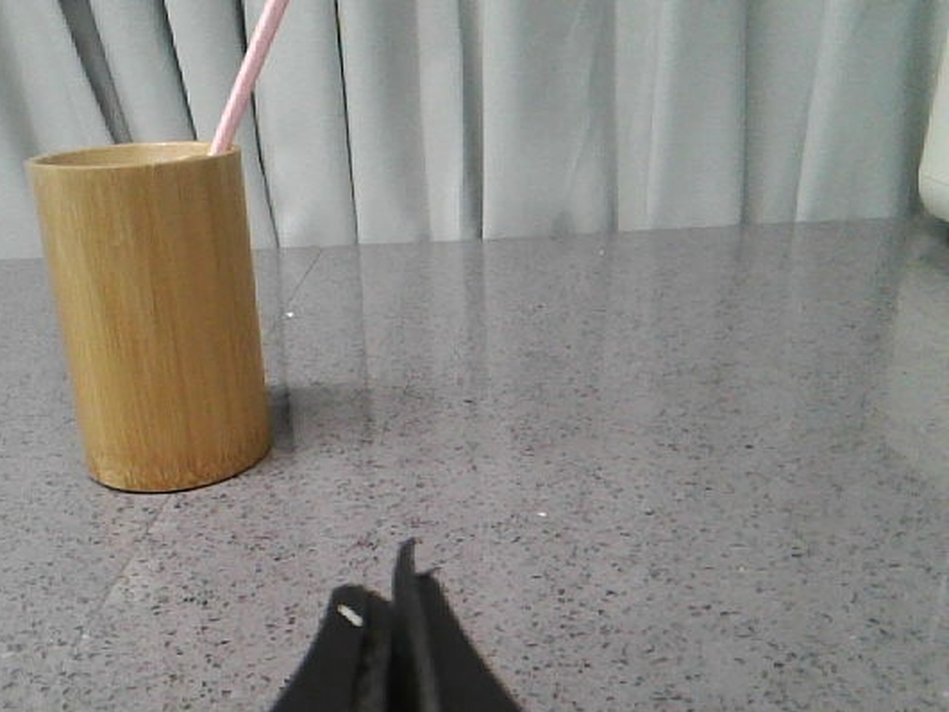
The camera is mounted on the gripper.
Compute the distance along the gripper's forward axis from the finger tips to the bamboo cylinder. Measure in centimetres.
22.4 cm more.
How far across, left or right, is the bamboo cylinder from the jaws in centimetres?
Around 8.6 cm to the left.
